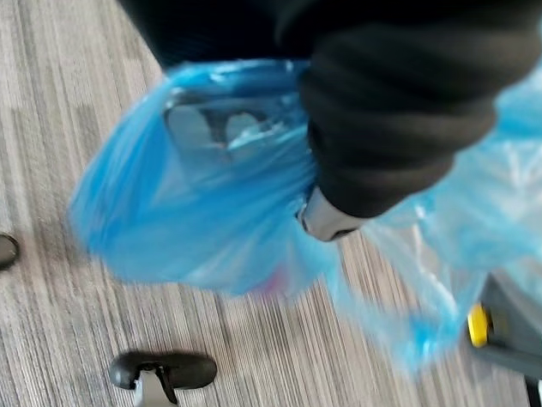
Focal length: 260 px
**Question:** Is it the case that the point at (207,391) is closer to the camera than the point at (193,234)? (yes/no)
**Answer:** No

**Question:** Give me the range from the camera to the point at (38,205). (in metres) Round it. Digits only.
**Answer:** 0.49

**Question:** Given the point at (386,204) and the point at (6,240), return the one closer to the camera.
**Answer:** point at (386,204)

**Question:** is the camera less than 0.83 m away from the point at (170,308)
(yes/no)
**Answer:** Yes

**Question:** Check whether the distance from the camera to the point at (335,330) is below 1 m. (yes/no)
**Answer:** Yes

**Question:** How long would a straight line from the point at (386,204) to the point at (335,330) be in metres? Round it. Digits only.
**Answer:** 0.69

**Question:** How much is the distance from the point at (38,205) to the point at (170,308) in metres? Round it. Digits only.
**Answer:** 0.31

